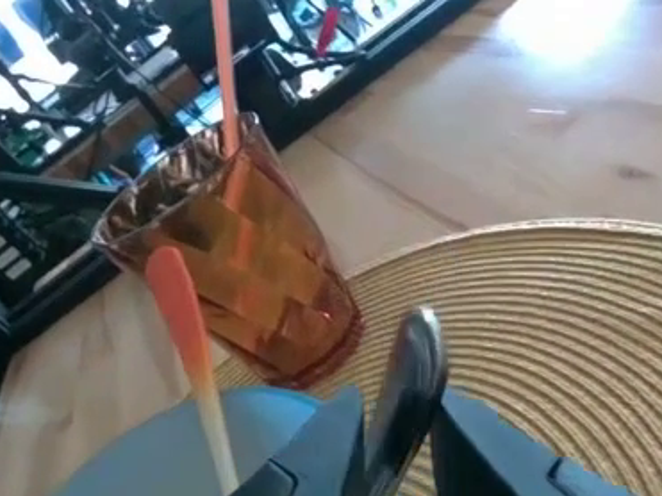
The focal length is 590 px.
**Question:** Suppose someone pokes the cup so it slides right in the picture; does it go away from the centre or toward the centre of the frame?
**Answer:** Toward the centre

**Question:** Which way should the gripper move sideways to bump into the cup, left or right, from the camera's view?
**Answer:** Left

